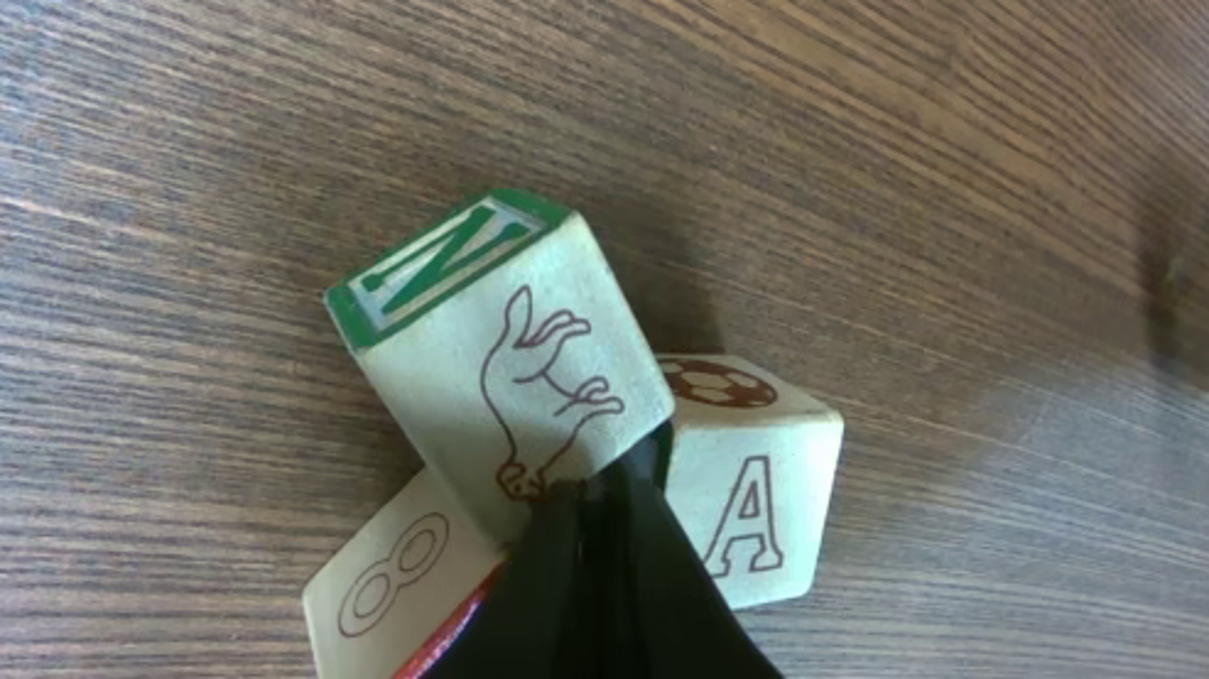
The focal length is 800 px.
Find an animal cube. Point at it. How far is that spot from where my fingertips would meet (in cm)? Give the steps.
Where the fingertips would meet: pixel (603, 522), depth ≈ 9.5 cm
Animal cube: pixel (489, 327), depth ≈ 8.7 cm
Forward = object depth − fingertip depth = 8.7 − 9.5 = -0.8 cm
Right of the fingertips ≈ -1.2 cm
Down from the fingertips ≈ -2.4 cm
Straight-line distance = √(forward² + right² + down²) = √((-0.8)² + (-1.2)² + (-2.4)²) = 2.8 cm
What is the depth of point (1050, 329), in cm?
18.3
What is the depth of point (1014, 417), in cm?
18.3
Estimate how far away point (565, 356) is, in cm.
9.2
